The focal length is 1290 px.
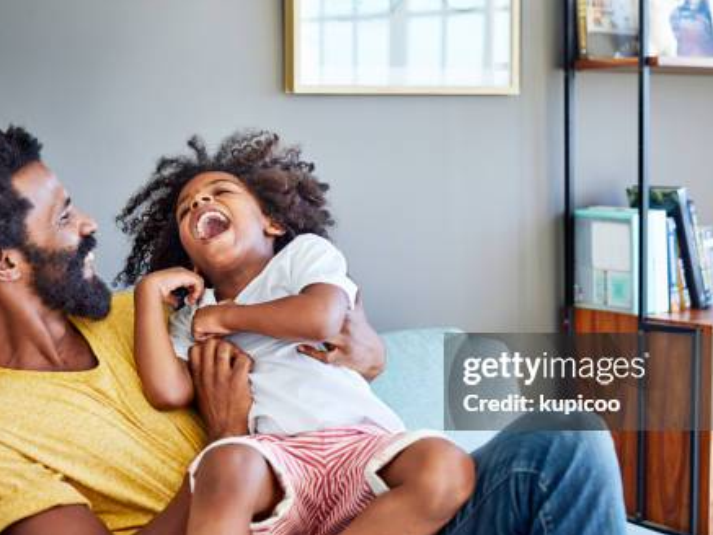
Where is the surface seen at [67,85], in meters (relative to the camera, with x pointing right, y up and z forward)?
(-0.55, 0.35, 2.47)

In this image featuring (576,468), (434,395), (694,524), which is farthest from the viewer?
(694,524)

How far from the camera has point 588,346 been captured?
315cm

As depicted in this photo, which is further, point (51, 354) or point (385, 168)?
point (385, 168)

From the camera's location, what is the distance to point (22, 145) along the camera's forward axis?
73.5 inches

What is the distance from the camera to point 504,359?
3.03 m

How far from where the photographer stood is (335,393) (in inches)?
74.5

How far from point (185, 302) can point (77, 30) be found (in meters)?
0.73

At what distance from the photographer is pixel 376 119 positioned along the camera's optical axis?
2.85m

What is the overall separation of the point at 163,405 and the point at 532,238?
4.80ft

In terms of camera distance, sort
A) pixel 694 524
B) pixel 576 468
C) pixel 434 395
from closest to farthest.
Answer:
pixel 576 468
pixel 434 395
pixel 694 524

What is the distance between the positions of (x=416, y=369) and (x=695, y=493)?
0.88 meters

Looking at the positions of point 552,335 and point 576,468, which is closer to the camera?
point 576,468

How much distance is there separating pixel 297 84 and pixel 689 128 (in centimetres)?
122

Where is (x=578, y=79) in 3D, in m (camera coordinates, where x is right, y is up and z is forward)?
(0.54, 0.46, 3.16)

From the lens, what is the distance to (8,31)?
240 cm

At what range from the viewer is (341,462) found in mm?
1780

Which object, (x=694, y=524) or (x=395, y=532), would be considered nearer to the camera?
(x=395, y=532)

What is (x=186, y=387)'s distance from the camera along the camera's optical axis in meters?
1.89

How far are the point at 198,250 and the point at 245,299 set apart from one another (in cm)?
10

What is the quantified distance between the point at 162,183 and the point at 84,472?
21.2 inches

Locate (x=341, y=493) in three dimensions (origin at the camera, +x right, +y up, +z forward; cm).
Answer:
(-2, -31, 177)

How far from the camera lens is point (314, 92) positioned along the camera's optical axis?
2.72 metres
